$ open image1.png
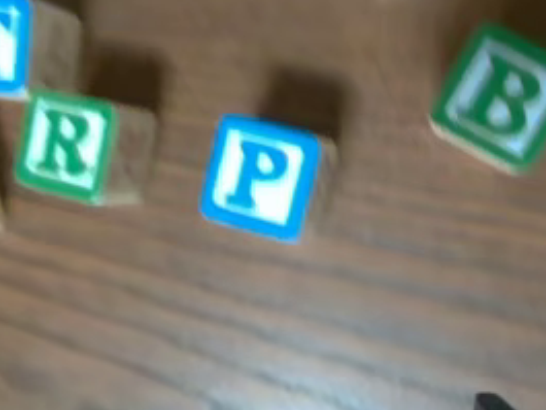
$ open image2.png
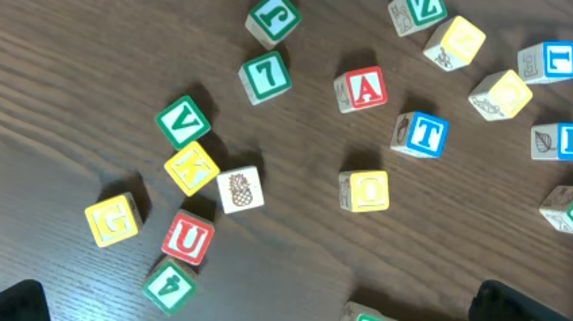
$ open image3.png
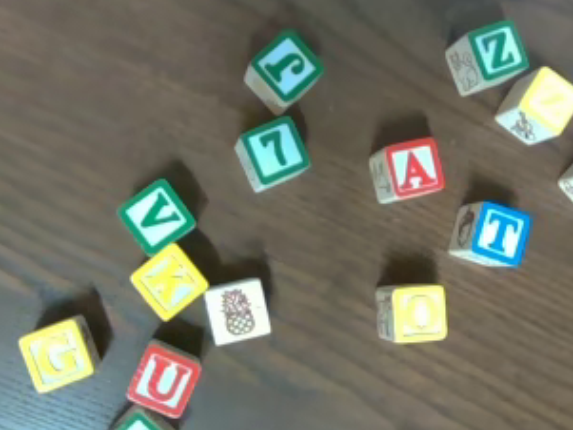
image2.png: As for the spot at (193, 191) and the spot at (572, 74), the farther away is the spot at (572, 74).
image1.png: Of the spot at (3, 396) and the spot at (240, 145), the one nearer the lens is the spot at (240, 145).
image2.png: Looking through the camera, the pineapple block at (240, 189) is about 32.3 centimetres away.
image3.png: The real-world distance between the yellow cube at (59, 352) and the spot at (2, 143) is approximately 12.2 centimetres.
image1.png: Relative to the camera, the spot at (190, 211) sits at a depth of 22.8 centimetres.
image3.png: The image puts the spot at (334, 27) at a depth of 37.7 centimetres.
